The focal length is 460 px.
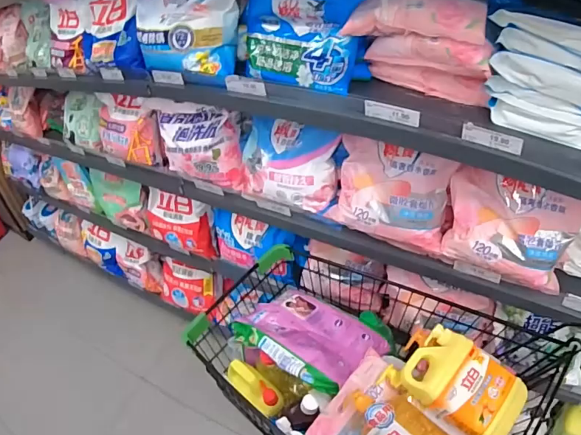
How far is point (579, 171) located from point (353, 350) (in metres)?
0.596

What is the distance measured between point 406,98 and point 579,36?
355mm

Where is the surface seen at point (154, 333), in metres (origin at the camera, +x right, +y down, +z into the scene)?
(-0.688, 0.536, 2.120)

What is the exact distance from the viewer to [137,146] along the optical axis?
1.289 m

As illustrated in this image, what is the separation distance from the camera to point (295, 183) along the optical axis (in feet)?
3.392

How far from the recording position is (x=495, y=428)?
0.670 metres

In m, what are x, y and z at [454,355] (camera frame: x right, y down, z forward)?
(0.288, 0.245, 0.743)

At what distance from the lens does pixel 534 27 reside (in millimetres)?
608

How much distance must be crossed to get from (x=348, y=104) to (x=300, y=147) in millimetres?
212

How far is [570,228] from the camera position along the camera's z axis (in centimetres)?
75.5

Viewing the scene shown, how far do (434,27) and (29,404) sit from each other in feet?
7.729

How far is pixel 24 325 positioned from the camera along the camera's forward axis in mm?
2060

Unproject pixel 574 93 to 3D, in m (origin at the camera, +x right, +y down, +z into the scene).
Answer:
(0.455, -0.226, 0.632)

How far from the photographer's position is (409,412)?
0.727 m

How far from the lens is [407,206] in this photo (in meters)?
0.891

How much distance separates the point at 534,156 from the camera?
2.188ft

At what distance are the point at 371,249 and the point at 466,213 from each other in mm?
281
